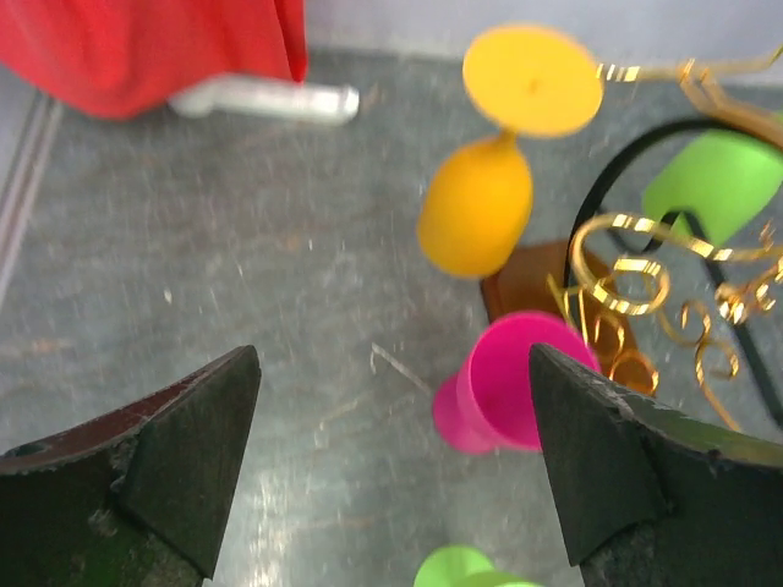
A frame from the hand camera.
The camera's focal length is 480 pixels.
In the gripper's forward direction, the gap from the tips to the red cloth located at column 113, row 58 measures 32 centimetres.
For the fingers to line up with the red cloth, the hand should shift 23 centimetres left.
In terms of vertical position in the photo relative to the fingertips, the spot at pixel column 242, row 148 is further up.
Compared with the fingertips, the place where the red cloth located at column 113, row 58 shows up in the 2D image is higher.
